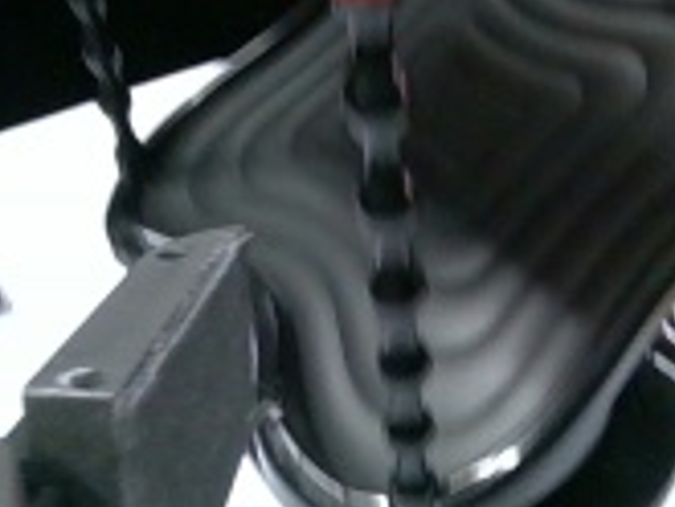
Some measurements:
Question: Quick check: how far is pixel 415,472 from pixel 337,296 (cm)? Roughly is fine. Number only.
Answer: 11

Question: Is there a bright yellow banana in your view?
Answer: No, there isn't one.

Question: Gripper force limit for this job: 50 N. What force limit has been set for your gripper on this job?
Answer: Your gripper's force limit is set to 50 N.

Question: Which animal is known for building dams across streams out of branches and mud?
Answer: The beaver.

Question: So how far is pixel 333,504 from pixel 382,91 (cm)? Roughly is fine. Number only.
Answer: 16

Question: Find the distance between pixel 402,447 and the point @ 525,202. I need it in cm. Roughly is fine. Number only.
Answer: 12

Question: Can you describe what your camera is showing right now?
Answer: A grey block-like metal part is at the lower left, with a dark twisted strand hanging down in front of a shiny, rippled grey surface.

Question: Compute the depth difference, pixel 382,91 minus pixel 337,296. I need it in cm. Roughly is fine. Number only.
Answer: -18

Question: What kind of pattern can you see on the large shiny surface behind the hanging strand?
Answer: It has wavy, curving bands of lighter and darker grey.

